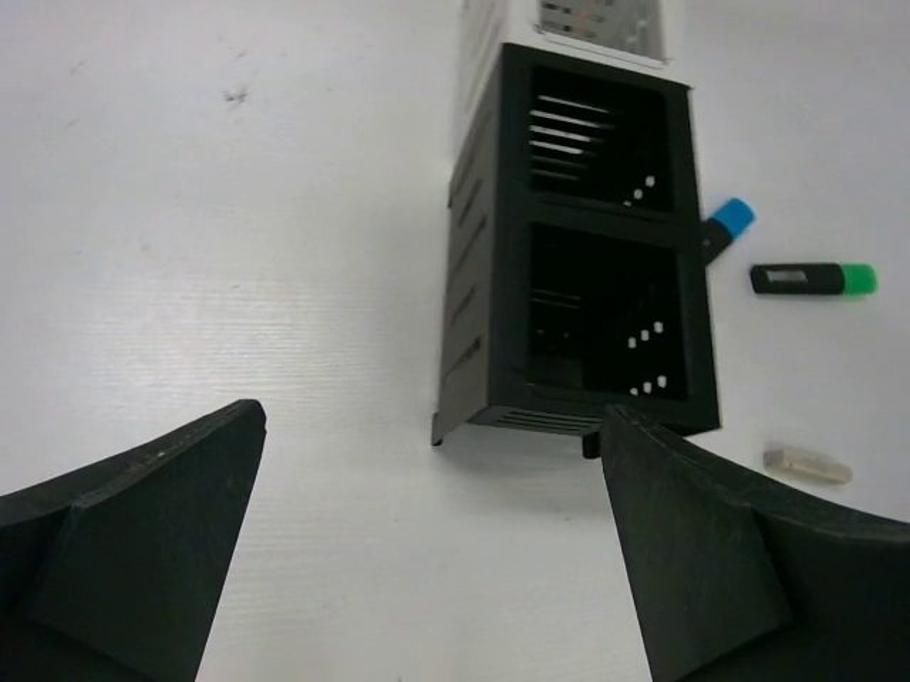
**Question:** The black box at pixel (576, 291) left of the gripper?
**Answer:** no

**Question:** Where is the beige eraser at pixel (788, 461) left-right relative to the gripper fingers, and how far? Tell me briefly.
**Answer:** Probably 0.233m right.

**Question:** How far is the blue cap at pixel (734, 213) displaced sideways from the gripper fingers? Tell me briefly.
**Answer:** 0.225m right, approximately.

